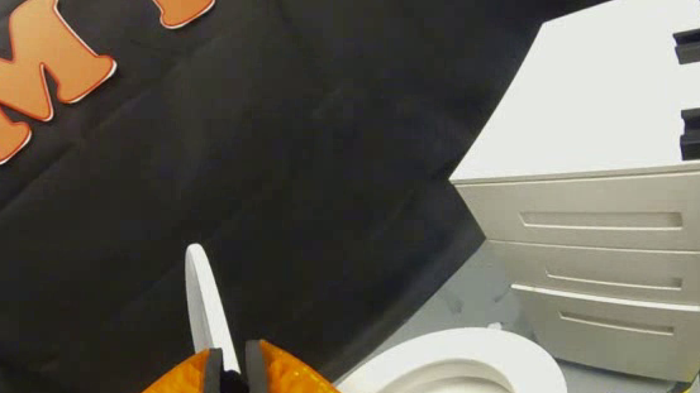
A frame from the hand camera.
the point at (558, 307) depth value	0.68 m.
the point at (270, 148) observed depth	1.08 m.
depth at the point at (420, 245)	1.43 m.
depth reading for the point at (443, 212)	1.46 m.
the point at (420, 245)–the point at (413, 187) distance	0.24 m.
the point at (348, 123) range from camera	1.20 m.
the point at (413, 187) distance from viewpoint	1.36 m.
